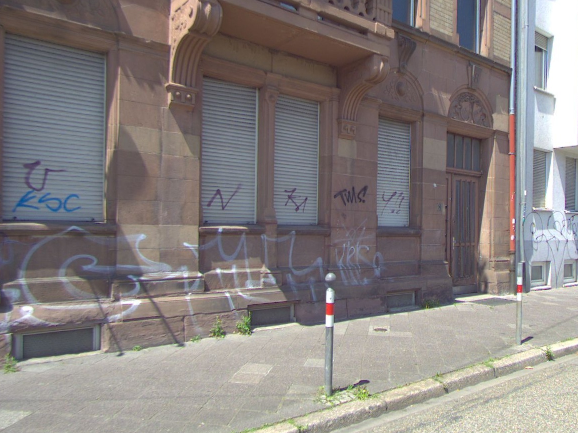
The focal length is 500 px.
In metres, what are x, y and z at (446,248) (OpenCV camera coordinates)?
(3.22, 0.64, 9.87)

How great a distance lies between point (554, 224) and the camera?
38.4 feet

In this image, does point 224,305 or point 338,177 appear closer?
point 224,305

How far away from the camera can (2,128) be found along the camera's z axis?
5517 millimetres

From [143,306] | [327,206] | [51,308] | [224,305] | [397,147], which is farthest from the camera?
[397,147]

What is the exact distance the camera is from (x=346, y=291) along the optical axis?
25.4 ft

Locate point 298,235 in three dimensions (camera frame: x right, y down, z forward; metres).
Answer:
(0.14, 0.27, 7.43)

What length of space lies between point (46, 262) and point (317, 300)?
11.7 ft

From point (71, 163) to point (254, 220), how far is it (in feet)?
8.05

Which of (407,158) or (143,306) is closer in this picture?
(143,306)

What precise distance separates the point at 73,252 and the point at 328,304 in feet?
11.6

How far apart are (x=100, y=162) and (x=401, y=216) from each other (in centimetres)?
518

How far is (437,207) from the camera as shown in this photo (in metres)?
9.21

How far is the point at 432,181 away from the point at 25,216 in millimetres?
6501

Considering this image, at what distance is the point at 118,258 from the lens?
19.7ft

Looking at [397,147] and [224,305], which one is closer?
[224,305]

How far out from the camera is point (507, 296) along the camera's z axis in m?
9.94

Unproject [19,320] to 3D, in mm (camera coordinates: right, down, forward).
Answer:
(-2693, 1013, 5353)

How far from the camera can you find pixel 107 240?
5986 mm

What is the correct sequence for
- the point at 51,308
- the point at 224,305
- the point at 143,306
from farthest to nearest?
the point at 224,305, the point at 143,306, the point at 51,308

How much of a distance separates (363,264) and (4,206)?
4971mm

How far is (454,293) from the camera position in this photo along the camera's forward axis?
30.2ft

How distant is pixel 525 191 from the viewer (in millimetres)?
10720
